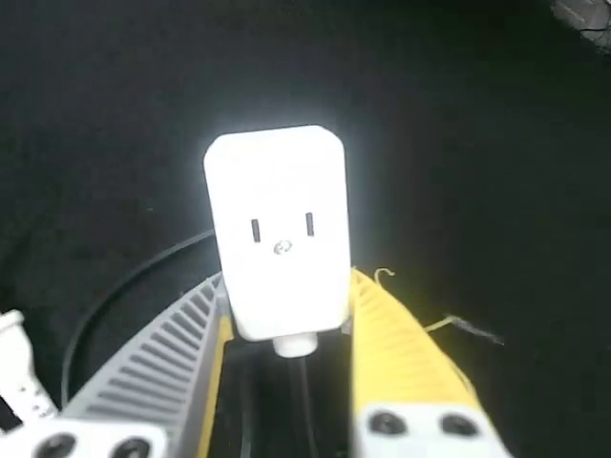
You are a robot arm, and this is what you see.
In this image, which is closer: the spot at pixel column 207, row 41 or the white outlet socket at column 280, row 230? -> The white outlet socket at column 280, row 230
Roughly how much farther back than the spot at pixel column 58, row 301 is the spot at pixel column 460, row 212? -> 32 mm
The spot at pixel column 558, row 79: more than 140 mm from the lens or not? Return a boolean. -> True
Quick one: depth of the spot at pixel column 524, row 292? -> 185 mm
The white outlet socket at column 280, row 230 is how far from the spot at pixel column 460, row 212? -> 105 mm
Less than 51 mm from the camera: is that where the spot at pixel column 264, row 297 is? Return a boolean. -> False
